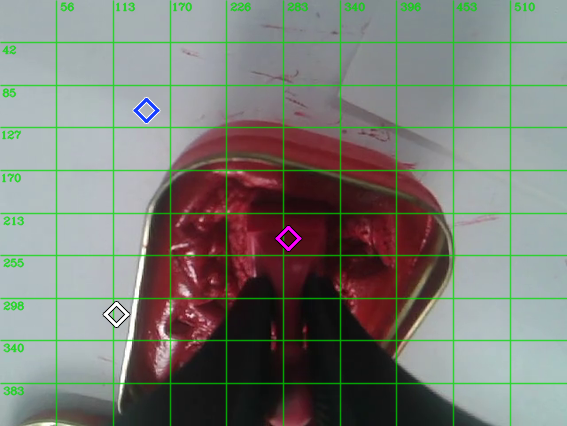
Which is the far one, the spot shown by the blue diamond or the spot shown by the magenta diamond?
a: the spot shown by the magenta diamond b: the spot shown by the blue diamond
b
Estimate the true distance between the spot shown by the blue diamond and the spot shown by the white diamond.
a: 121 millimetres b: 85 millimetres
b
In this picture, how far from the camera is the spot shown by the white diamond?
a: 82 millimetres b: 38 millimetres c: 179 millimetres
c
